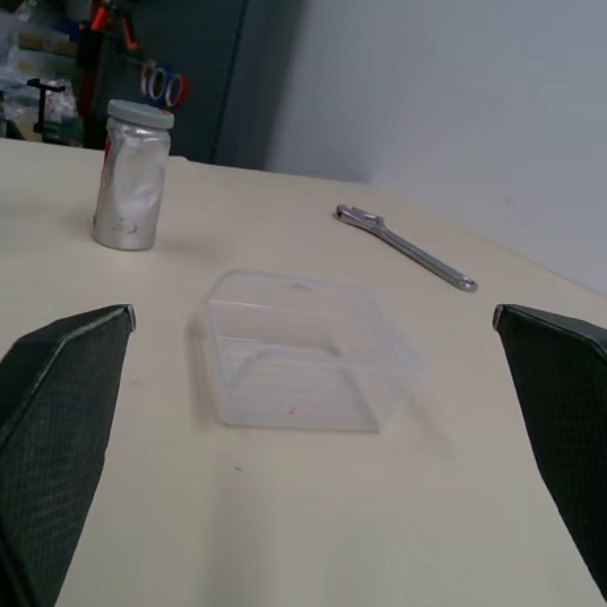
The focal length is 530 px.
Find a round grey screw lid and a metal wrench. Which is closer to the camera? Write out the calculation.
Round grey screw lid: pixel (132, 112), depth ≈ 37.2 cm
Metal wrench: pixel (354, 217), depth ≈ 65.2 cm
Depths: 37.2 < 65.2
Answer: round grey screw lid
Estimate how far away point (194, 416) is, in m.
0.255
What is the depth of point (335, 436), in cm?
26.7
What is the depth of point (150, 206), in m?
0.406
